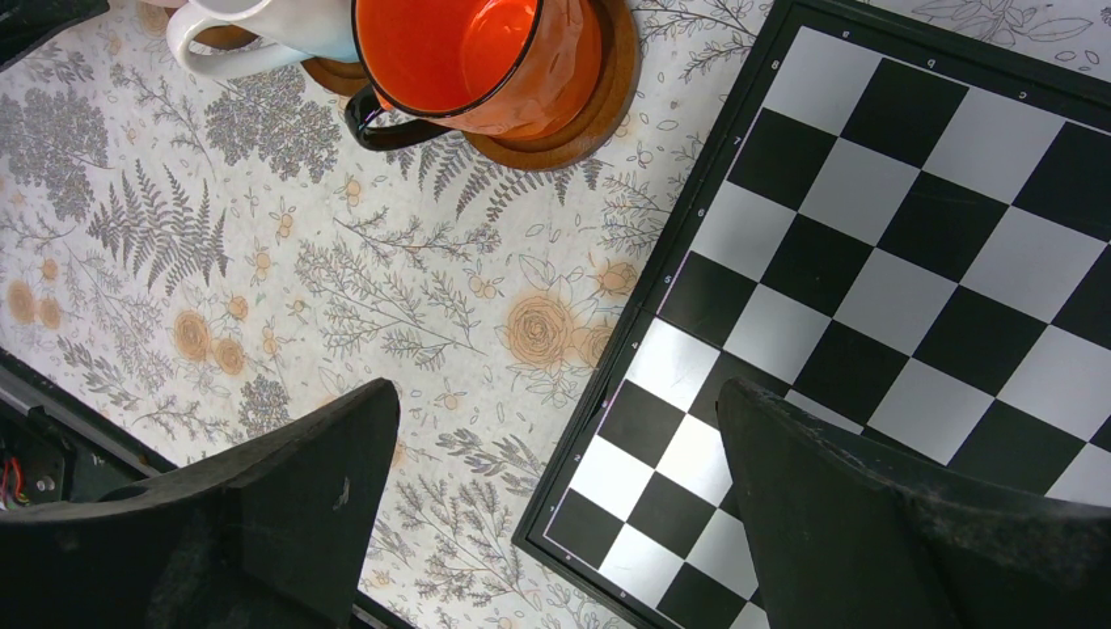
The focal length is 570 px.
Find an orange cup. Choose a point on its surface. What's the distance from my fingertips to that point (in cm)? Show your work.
Where the fingertips would meet: at (557, 391), depth ≈ 14.9 cm
Orange cup: at (484, 66), depth ≈ 30.2 cm
Forward = object depth - fingertip depth = 30.2 - 14.9 = 15.3 cm
Right of the fingertips ≈ -4.0 cm
Down from the fingertips ≈ -15.4 cm
Distance = √(forward² + right² + down²) = √(15.3² + (-4.0)² + (-15.4)²) = 22.1 cm
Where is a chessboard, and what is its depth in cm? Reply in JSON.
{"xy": [877, 275], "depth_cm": 24.5}
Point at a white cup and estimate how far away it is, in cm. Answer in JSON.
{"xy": [307, 26], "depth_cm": 27.1}
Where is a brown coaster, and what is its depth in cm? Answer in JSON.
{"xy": [545, 153], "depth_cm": 30.2}
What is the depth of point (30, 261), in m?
0.492
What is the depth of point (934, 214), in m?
0.234
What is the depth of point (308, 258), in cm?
38.2
